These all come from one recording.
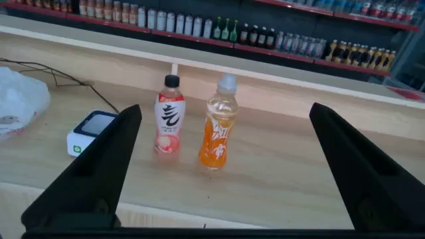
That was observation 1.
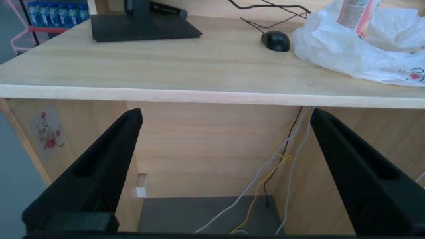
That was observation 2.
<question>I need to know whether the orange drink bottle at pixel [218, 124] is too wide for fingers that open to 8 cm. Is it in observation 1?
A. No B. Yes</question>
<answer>A</answer>
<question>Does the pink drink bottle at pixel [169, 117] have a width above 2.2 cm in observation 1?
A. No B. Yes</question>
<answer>B</answer>
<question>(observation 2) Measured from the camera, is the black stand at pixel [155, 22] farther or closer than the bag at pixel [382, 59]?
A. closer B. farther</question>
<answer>B</answer>
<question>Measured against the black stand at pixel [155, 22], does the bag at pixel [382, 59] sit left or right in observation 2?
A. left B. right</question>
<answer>B</answer>
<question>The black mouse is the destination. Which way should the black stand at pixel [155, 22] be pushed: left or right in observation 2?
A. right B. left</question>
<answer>A</answer>
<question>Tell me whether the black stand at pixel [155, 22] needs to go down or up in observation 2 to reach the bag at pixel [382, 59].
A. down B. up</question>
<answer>A</answer>
